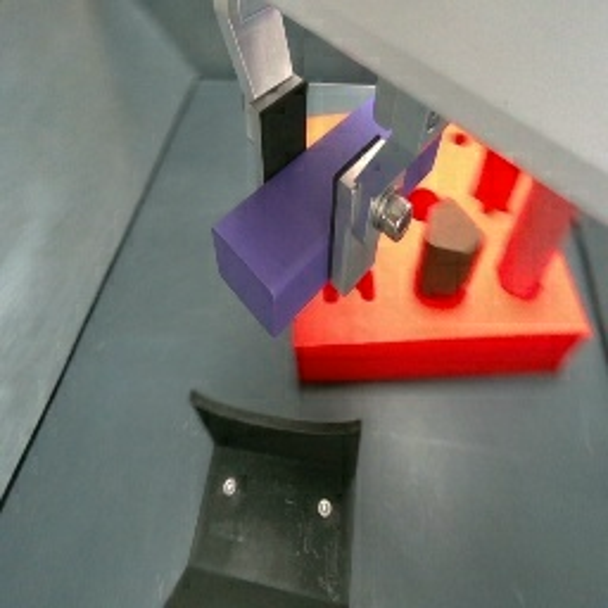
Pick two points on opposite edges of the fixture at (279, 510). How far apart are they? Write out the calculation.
True span ≈ 11.6 cm
Edge pixels: (202, 502), (351, 519)
Apparent span = √((351 - 202)² + (519 - 502)²) = 150 px
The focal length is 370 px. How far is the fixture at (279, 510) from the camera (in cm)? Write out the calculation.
Distance from the camera = focal length × true span / apparent span = 370 × 11.6 / 150 = 28.6 cm
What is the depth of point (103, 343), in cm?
37.4
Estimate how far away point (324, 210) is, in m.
0.139
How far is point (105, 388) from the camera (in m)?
0.351
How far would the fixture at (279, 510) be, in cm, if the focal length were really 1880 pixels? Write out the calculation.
Distance from the camera = focal length × true span / apparent span = 1880 × 11.6 / 150 = 145.4 cm
